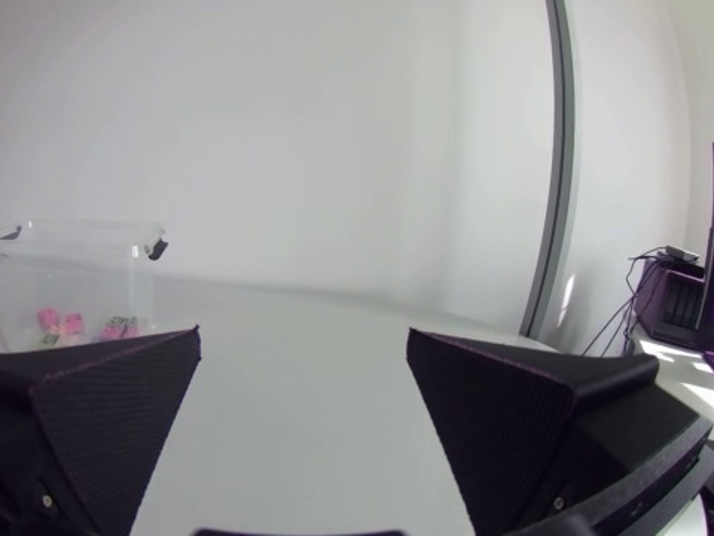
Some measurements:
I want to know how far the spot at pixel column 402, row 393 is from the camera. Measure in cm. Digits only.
44.5
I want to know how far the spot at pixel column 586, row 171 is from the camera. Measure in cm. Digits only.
87.7
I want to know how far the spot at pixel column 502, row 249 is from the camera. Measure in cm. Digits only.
88.6
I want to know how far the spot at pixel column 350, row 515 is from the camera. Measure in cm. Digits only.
24.0
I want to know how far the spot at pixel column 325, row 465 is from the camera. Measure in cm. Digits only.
29.9
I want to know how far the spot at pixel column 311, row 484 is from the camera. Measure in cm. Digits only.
27.0
